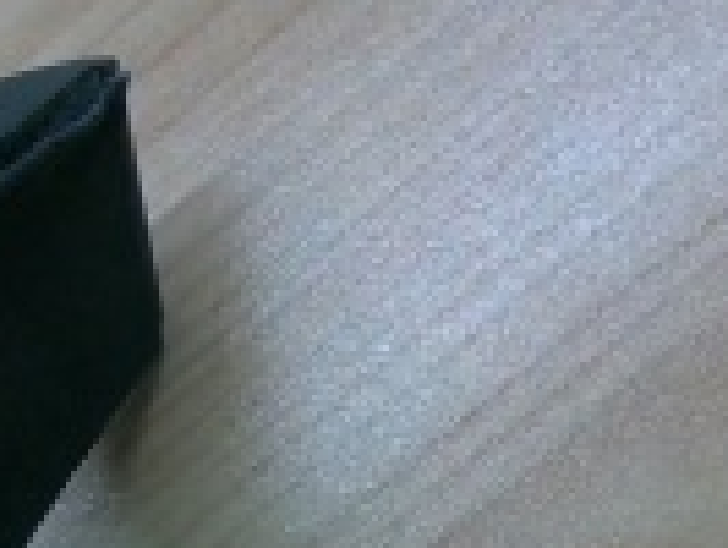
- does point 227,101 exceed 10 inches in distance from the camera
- No
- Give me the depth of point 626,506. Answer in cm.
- ~12.7 centimeters
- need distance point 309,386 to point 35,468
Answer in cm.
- ~4.9 centimeters
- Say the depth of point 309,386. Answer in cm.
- ~13.7 centimeters
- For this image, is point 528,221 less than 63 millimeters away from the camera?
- No
